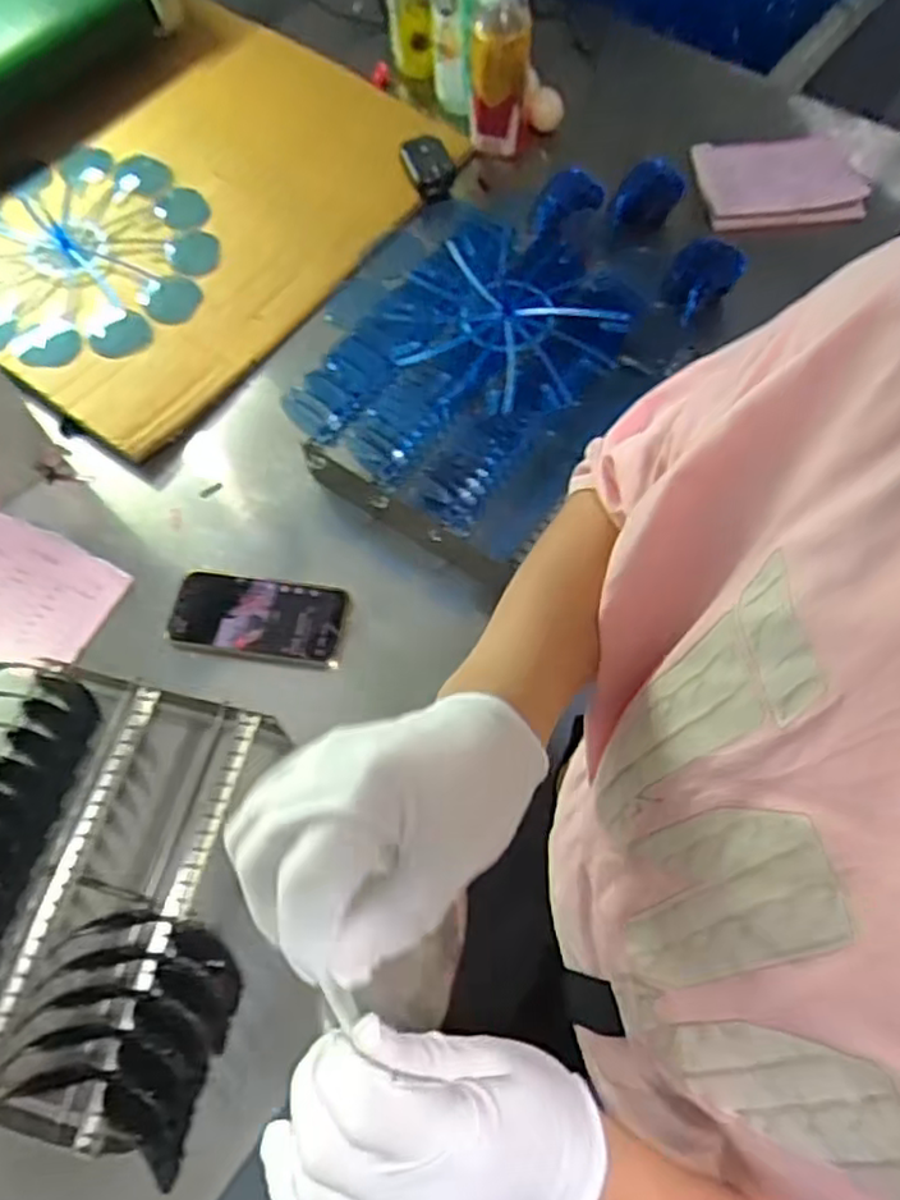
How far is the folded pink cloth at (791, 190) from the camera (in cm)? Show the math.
Opposite edges: (698, 189), (866, 178)
Real span ≈ 19.8 cm
Apparent span = sqrt((866 - 698)^2 + (189 - 178)^2) = 168 px
Focal length ≈ 820 px
Depth = focal length * real span / apparent span = 820 * 19.8 / 168 = 96.6 cm
